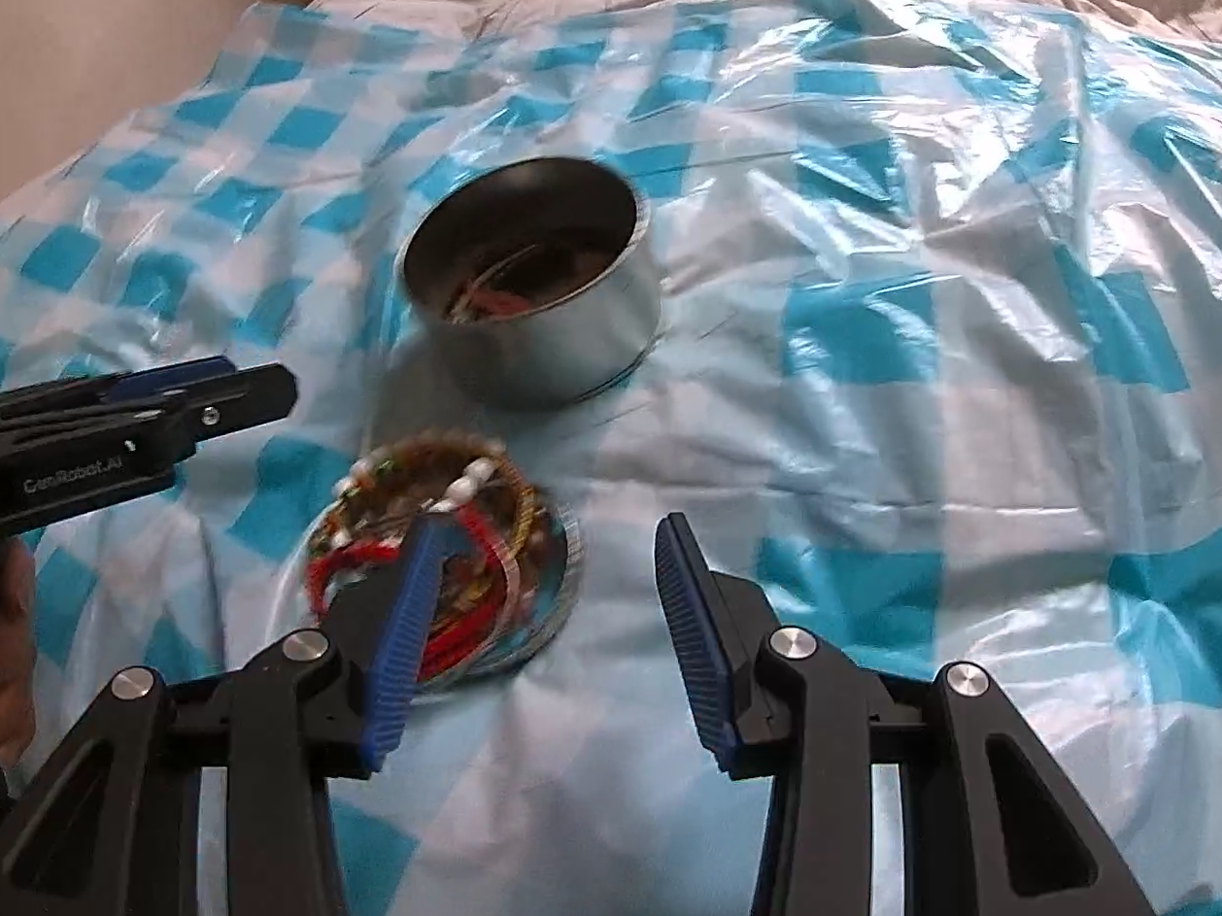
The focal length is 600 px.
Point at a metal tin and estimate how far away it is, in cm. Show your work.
Pixel: (570, 346)
Endpoints: (432, 336), (648, 229)
Size in pixels = sqrt((648 - 432)^2 + (336 - 229)^2) = 241 px
Actual size ≈ 8.3 cm
Depth = focal length * actual size / size in pixels = 600 * 8.3 / 241 = 20.7 cm
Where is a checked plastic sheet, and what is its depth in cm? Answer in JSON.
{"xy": [980, 372], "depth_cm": 15.6}
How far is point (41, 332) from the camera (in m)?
0.301
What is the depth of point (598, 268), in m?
0.243
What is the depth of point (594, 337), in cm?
20.2
